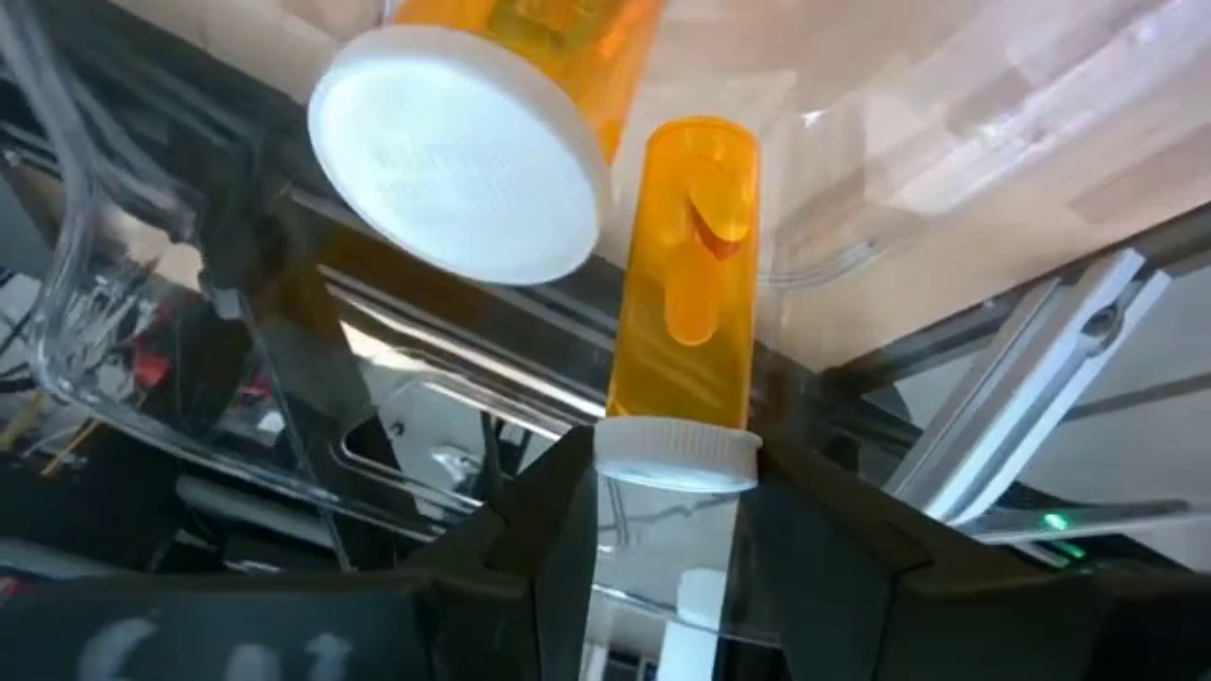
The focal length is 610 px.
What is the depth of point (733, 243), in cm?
9.9
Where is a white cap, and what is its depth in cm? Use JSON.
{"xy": [678, 454], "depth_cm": 8.7}
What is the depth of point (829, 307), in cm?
20.8
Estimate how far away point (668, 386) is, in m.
0.095
